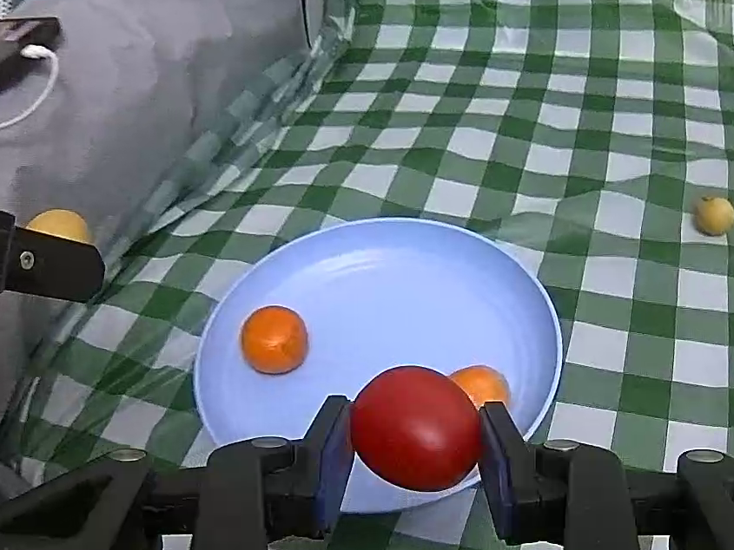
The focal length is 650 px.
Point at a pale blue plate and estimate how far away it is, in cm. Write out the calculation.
Location: (386, 294)
Opposite edges: (203, 333), (559, 325)
Size in the image = √((559 - 203)² + (333 - 325)²) = 356 px
True size ≈ 20.0 cm
Depth = focal length · true size / size in the image = 650 · 20.0 / 356 = 36.5 cm
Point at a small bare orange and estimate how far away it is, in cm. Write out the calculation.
Location: (274, 333)
Opposite edges: (273, 305), (273, 374)
Size in the image = 374 - 305 = 69 px
True size ≈ 3.8 cm
Depth = focal length · true size / size in the image = 650 · 3.8 / 69 = 35.8 cm
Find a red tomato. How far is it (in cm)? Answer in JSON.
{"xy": [414, 427], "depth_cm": 12.6}
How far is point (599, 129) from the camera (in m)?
0.501
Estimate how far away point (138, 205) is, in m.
0.442
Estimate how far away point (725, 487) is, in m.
0.081
